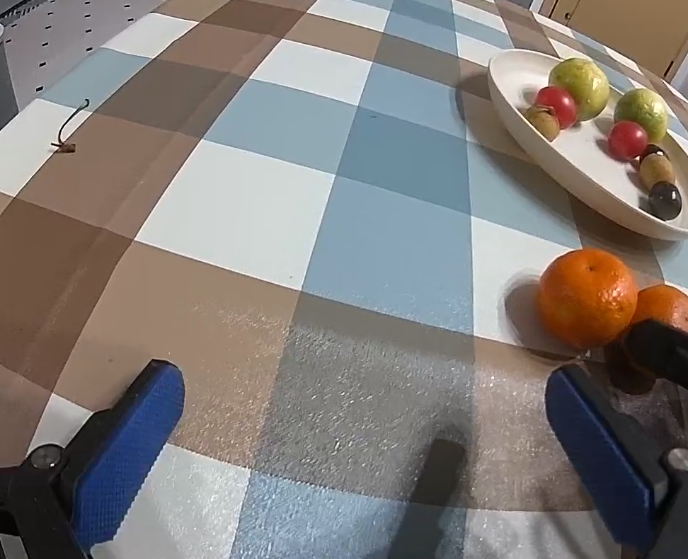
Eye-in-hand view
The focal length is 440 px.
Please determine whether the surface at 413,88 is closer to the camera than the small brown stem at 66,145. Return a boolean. False
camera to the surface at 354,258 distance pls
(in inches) 6.6 inches
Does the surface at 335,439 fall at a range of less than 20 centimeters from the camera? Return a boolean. True
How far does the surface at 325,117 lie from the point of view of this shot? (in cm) 21.8 centimeters
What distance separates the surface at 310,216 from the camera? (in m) 0.174 meters
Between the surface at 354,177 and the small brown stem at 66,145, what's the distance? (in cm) 13.8 centimeters
